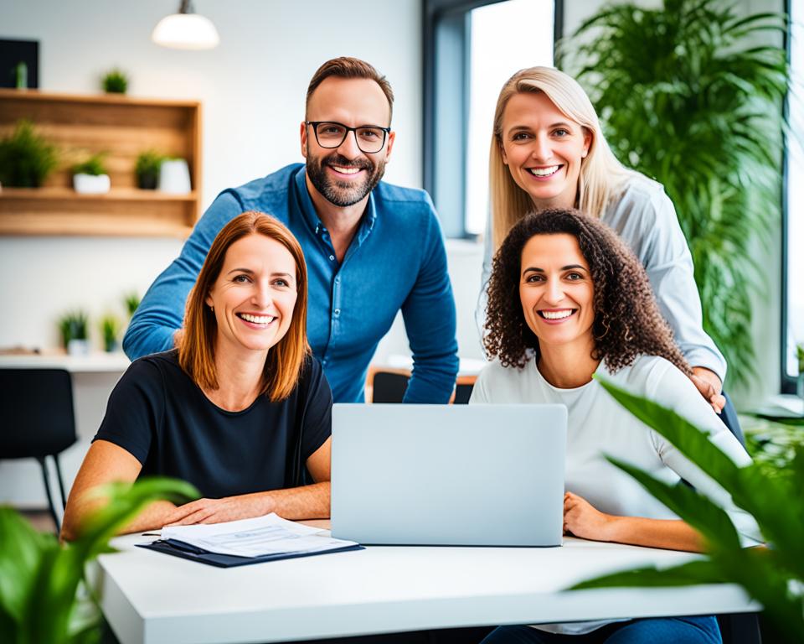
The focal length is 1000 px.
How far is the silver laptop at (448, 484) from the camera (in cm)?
154.8
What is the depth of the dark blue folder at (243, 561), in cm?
145.6
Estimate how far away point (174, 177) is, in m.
5.18
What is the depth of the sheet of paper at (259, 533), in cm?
157.7
